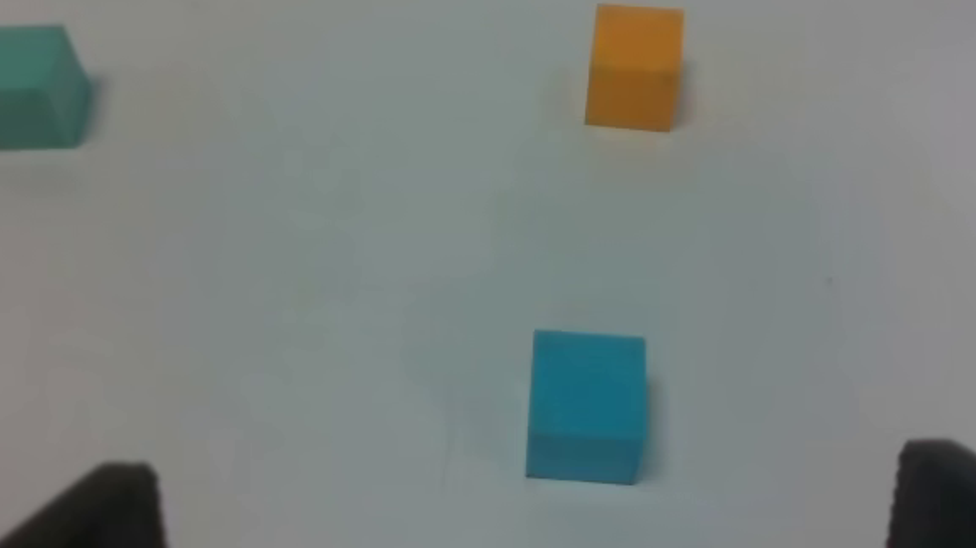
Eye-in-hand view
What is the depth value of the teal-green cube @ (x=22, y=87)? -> Around 46 centimeters.
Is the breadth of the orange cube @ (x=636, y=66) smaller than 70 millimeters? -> Yep.
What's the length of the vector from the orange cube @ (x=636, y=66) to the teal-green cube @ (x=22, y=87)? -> Around 27 centimeters.
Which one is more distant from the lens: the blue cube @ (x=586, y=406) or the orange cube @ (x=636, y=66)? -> The orange cube.
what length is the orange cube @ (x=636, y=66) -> Around 6 centimeters.
